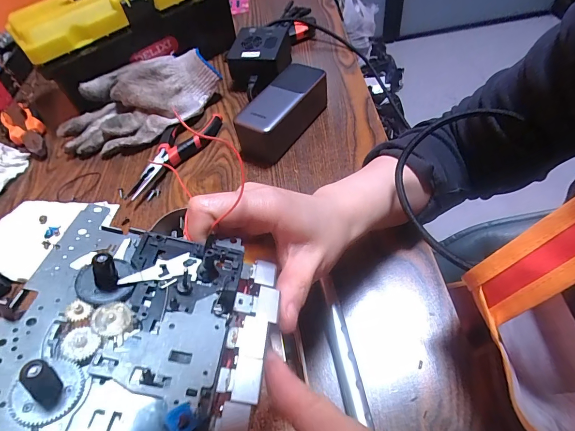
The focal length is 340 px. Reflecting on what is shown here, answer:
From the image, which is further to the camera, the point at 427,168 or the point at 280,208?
the point at 427,168

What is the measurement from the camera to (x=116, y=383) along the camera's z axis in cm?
11.6

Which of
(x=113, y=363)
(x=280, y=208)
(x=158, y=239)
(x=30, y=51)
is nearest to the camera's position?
(x=113, y=363)

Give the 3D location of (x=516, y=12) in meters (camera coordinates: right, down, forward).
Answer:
(1.116, -0.991, 1.670)

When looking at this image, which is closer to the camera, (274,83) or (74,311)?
(74,311)

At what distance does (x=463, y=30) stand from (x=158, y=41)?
5.429 ft

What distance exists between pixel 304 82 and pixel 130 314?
0.356 metres

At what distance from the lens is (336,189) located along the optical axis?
253mm

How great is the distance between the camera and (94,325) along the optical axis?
12.9 centimetres

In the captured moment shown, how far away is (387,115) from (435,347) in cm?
104.8

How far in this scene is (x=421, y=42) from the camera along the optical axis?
1.650 meters

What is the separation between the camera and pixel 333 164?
0.398 meters

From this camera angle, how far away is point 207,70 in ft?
1.541

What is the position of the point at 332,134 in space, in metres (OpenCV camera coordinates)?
(0.056, -0.101, 0.428)

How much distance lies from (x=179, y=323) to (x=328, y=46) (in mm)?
531

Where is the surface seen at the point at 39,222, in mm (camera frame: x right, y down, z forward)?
(-279, 7, 387)

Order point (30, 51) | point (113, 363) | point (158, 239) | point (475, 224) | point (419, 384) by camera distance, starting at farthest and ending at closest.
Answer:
point (475, 224) > point (30, 51) > point (419, 384) > point (158, 239) > point (113, 363)

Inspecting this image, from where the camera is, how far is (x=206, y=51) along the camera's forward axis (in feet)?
1.994

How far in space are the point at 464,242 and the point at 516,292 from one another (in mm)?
372

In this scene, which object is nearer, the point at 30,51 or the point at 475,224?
the point at 30,51

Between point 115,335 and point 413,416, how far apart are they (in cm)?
21.3

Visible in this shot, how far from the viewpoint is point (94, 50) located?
438mm

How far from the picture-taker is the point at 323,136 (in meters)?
0.428
